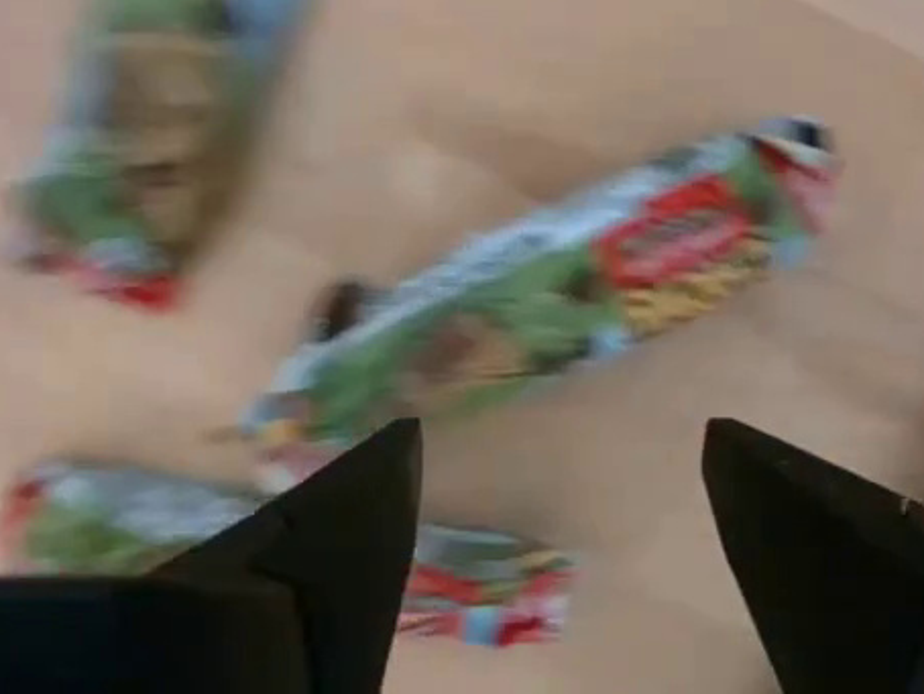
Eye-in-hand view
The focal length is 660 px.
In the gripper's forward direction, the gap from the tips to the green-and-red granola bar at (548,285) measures 3.8 cm.
